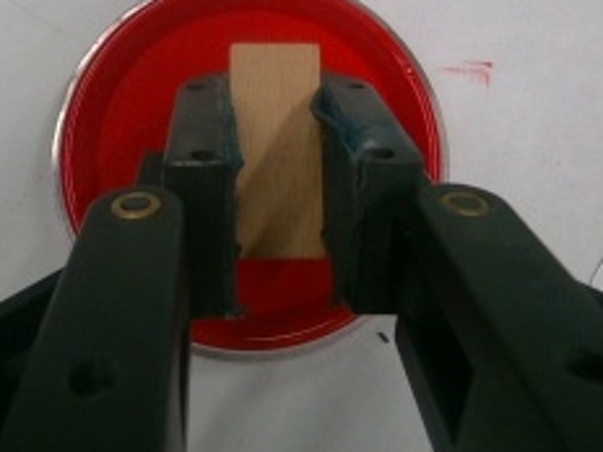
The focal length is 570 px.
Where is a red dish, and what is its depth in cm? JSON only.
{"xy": [120, 94], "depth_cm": 11.5}
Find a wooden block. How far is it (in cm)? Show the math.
Pixel: (282, 107)
Edge pixels: (274, 42), (278, 257)
Span in pixels = √((278 - 274)² + (257 - 42)²) = 215 px
Real span ≈ 3.8 cm
Depth = focal length × real span / span in pixels = 570 × 3.8 / 215 = 10.1 cm
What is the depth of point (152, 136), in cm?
11.5
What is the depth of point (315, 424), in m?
0.12
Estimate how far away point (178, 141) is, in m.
0.09
